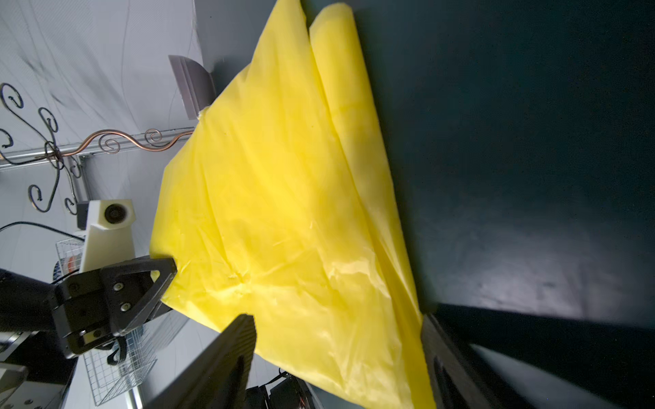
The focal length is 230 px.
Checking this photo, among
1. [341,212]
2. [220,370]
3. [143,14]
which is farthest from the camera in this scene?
[143,14]

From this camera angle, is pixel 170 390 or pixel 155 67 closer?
pixel 170 390

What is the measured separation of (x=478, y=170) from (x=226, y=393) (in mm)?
106

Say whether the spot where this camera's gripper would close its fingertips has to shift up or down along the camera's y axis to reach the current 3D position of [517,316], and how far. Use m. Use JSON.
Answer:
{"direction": "up", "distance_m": 0.020}

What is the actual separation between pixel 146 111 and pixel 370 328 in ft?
2.970

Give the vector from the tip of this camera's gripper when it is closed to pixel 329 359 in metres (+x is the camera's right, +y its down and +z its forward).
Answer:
(-0.005, 0.032, 0.034)

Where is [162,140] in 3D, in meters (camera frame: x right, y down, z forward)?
(-0.591, -0.199, 0.806)

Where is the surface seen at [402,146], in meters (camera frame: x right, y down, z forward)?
(0.028, -0.019, 0.087)

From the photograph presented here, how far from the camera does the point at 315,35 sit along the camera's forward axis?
0.109 m

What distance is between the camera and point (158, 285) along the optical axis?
0.761 ft

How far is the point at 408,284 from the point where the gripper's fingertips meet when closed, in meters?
0.033

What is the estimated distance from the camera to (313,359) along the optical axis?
0.452ft

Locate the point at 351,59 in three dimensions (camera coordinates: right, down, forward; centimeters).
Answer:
(0.9, -5.6, 9.7)

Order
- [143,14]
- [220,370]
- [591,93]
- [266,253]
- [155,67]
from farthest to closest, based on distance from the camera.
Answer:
1. [155,67]
2. [143,14]
3. [266,253]
4. [220,370]
5. [591,93]

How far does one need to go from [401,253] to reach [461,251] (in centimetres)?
2.5

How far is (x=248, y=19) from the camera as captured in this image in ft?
0.666

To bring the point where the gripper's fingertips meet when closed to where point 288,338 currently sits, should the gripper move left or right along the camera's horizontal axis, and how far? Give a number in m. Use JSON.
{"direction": "left", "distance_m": 0.033}

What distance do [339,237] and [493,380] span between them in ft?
0.242

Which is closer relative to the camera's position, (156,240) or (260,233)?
(260,233)

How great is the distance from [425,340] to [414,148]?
75 millimetres

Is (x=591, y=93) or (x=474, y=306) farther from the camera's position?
(x=474, y=306)

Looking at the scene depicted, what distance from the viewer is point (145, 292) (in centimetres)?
24.5

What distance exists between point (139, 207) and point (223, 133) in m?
0.771

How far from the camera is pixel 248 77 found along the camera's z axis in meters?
0.166

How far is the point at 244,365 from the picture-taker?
0.285 feet

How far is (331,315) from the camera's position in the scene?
0.412 feet

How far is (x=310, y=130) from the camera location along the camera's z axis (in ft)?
0.411
